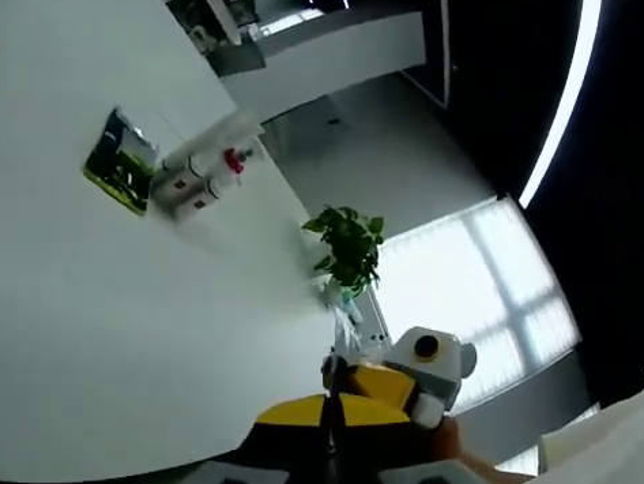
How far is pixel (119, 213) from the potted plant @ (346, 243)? 92.0 centimetres
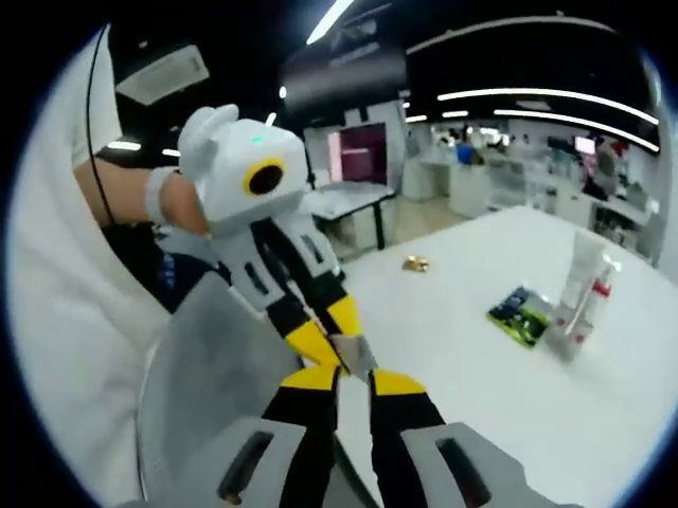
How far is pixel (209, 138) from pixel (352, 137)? 73.1 centimetres
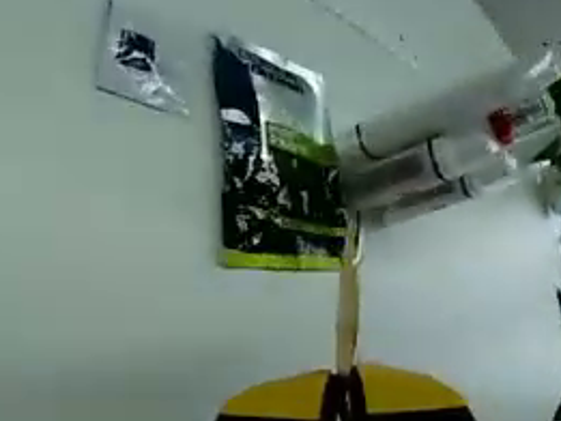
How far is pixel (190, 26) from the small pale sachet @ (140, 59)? 5.1 centimetres
